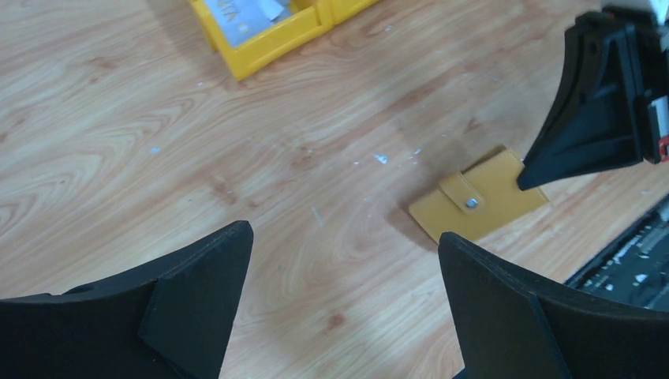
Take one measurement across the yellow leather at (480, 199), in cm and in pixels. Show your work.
Real size ≈ 9.7 cm
Opposite edges: (426, 231), (516, 179)
Size in pixels = sqrt((516 - 426)^2 + (231 - 179)^2) = 104 px
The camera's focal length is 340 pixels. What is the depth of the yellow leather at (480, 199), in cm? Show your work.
Distance from the camera = focal length * real size / size in pixels = 340 * 9.7 / 104 = 31.7 cm
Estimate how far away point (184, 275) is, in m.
0.099
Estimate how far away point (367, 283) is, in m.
0.342
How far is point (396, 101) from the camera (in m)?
0.381
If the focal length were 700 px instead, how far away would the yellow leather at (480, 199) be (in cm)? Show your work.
Distance from the camera = focal length * real size / size in pixels = 700 * 9.7 / 104 = 65.3 cm
